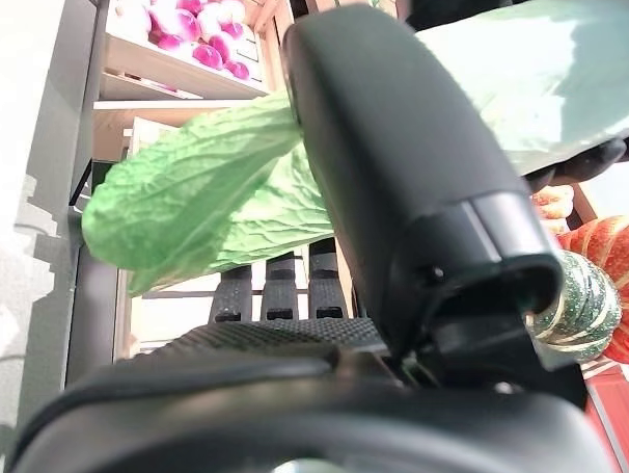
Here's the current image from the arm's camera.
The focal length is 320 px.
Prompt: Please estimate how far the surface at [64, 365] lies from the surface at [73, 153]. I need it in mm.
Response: 535 millimetres.

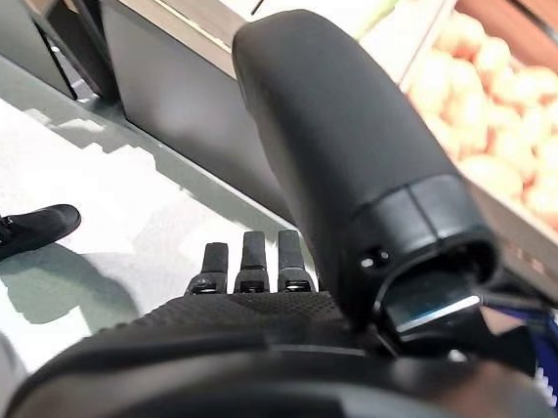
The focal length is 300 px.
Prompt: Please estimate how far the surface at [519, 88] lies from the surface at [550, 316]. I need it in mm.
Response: 372 millimetres.

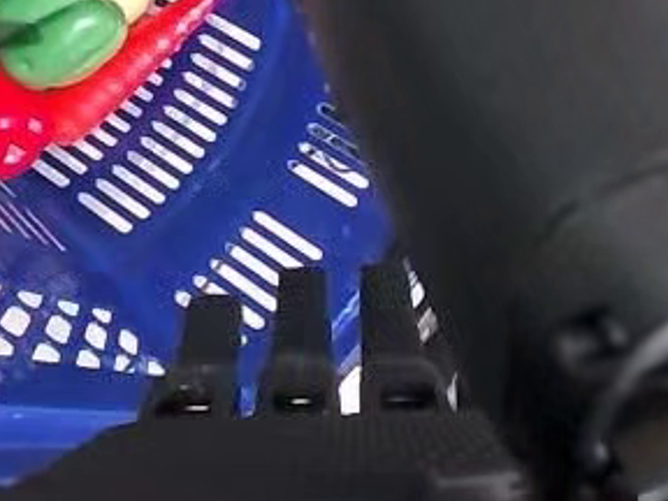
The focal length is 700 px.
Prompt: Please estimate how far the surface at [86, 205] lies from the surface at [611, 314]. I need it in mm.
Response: 412 millimetres.

